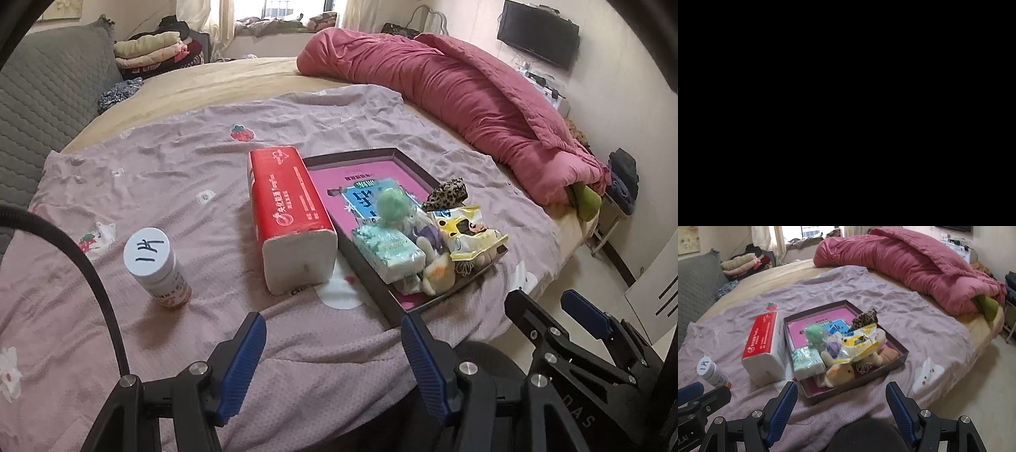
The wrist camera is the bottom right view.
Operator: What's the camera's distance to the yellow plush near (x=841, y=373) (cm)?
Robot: The depth is 24.7cm.
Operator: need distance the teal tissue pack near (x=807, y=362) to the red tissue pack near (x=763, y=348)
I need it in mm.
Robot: Around 95mm, point to point.
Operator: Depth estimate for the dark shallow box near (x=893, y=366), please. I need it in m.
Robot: 0.287m or so.
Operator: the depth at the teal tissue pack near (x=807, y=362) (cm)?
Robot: It's about 24.8cm away.
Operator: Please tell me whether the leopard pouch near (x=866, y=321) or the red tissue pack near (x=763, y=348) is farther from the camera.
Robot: The more distant is the leopard pouch.
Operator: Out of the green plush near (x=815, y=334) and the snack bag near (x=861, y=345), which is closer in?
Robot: That's the snack bag.
